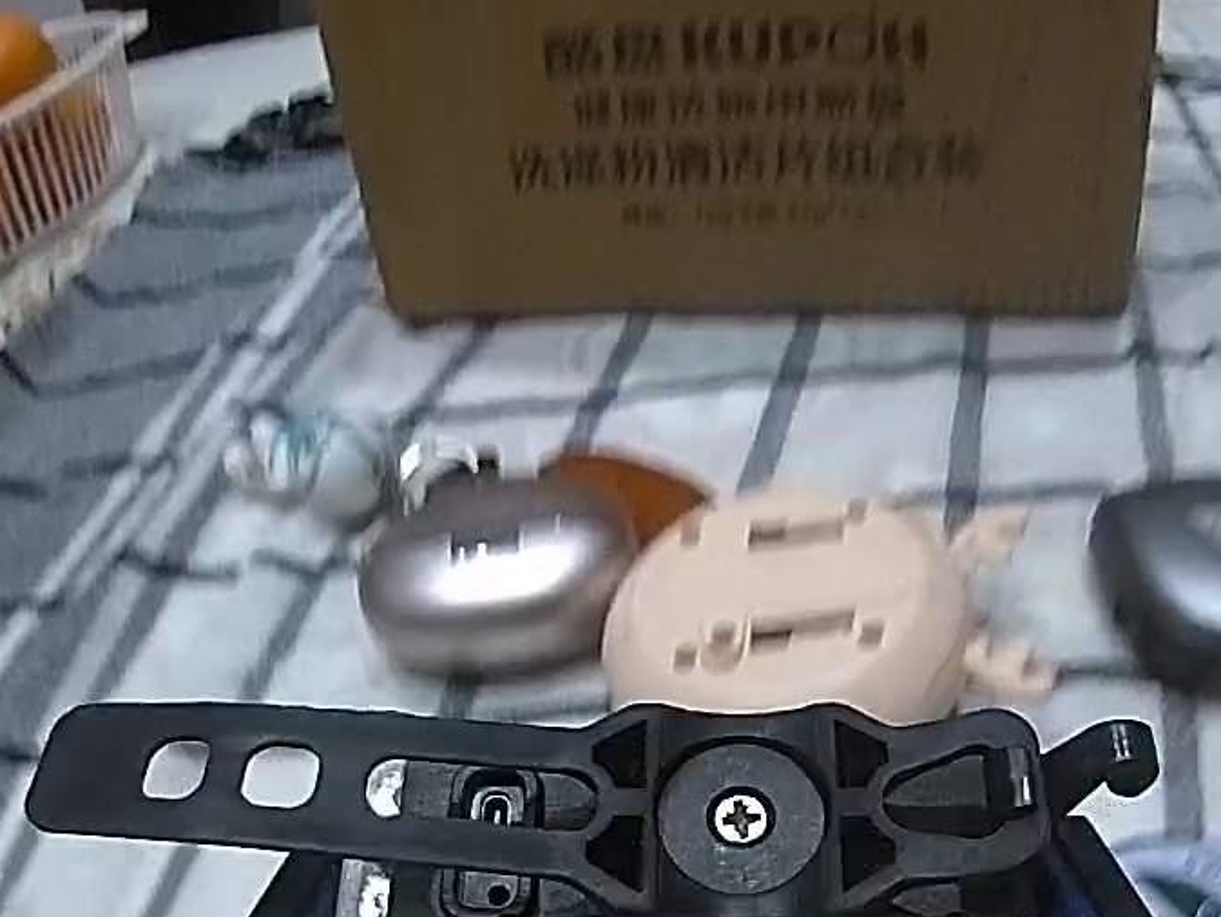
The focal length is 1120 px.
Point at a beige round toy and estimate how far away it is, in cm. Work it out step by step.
Position in the image: (761, 602)
Edge pixels: (617, 593), (975, 612)
Size in pixels = sqrt((975 - 617)^2 + (612 - 593)^2) = 359 px
Real size: about 6.7 cm
Distance from the camera = focal length * real size / size in pixels = 1120 * 6.7 / 359 = 20.9 cm
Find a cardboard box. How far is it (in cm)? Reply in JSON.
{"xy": [790, 48], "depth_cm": 26.6}
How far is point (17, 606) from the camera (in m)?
0.273
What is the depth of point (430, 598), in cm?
23.0
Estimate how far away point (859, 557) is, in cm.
20.5
